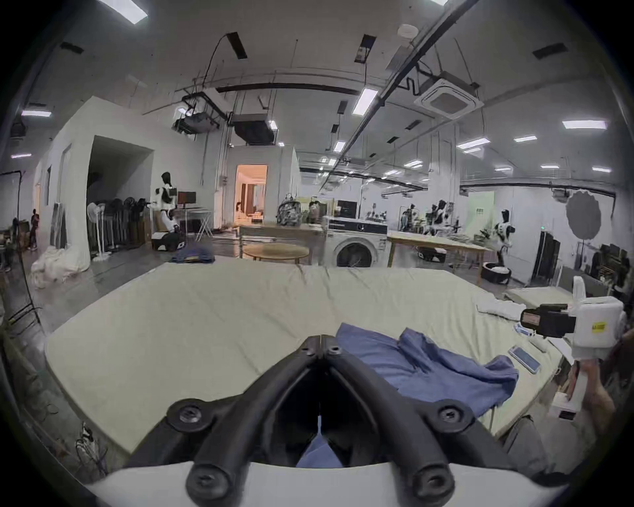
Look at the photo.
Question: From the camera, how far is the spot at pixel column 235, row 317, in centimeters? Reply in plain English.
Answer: The spot at pixel column 235, row 317 has a depth from the camera of 54.9 cm.

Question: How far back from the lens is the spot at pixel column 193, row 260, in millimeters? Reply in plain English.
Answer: The spot at pixel column 193, row 260 appears at a camera distance of 936 mm.

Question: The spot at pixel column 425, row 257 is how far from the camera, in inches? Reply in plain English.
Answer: From the viewpoint of this photo, the spot at pixel column 425, row 257 is 163.0 in away.

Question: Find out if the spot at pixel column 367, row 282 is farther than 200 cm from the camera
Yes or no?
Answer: No.

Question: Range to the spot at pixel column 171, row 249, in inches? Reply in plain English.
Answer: From where the picture was taken, the spot at pixel column 171, row 249 is about 115.4 in away.

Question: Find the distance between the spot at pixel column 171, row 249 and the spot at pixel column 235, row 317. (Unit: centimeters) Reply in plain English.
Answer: The estimated distance from the spot at pixel column 235, row 317 to the spot at pixel column 171, row 249 is 349.9 cm.

